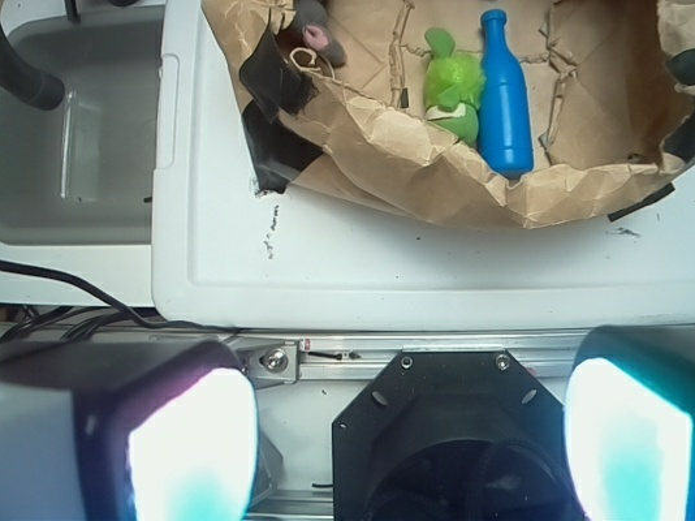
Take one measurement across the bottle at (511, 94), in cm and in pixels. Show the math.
Real span ≈ 2.8 cm
Endpoints: (483, 94), (527, 94)
Apparent span = 527 - 483 = 44 px
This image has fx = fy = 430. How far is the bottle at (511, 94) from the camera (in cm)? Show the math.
Distance from the camera = focal length · real span / apparent span = 430 · 2.8 / 44 = 27.4 cm
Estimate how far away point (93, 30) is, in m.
0.308
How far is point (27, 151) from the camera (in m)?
0.301
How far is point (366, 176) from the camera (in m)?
0.189
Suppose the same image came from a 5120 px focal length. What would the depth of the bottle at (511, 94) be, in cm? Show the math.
Distance from the camera = focal length · real span / apparent span = 5120 · 2.8 / 44 = 325.8 cm
